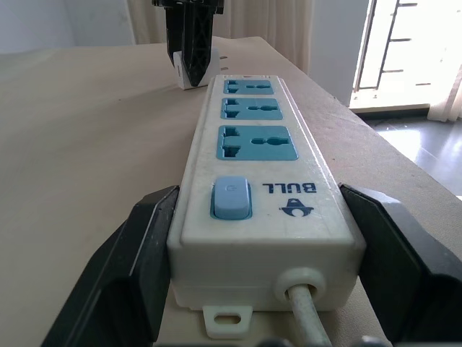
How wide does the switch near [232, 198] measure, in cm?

1

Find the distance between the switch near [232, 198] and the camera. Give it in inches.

3

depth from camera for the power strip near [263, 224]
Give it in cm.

8

